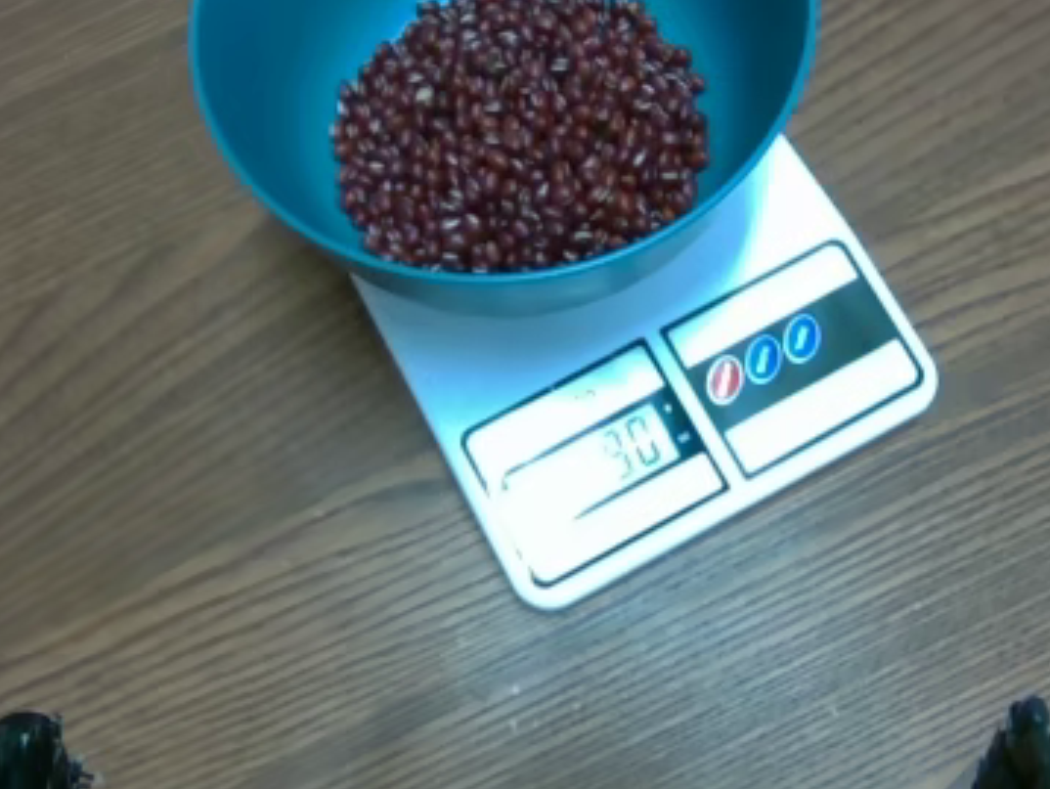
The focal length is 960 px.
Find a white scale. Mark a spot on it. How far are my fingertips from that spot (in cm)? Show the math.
Where the fingertips would meet: pixel (527, 770), depth ≈ 9.5 cm
White scale: pixel (629, 412), depth ≈ 30.3 cm
Forward = object depth - fingertip depth = 30.3 - 9.5 = 20.8 cm
Right of the fingertips ≈ 3.0 cm
Down from the fingertips ≈ -4.0 cm
Total distance = √(forward² + right² + down²) = √(20.8² + 3.0² + (-4.0)²) = 21.4 cm
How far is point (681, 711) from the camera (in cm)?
29.4
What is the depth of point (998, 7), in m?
0.359
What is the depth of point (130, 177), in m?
0.365
